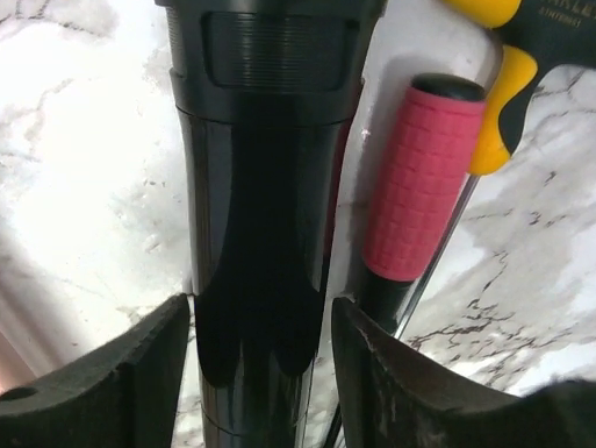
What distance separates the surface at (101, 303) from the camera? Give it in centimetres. 15.6 cm
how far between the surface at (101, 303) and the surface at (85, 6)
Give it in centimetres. 9.3 cm
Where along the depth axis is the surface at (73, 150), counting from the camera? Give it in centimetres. 13.4 cm
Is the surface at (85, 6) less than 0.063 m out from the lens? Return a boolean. false
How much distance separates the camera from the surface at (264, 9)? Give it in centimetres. 8.3 cm
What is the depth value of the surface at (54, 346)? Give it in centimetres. 16.3 cm
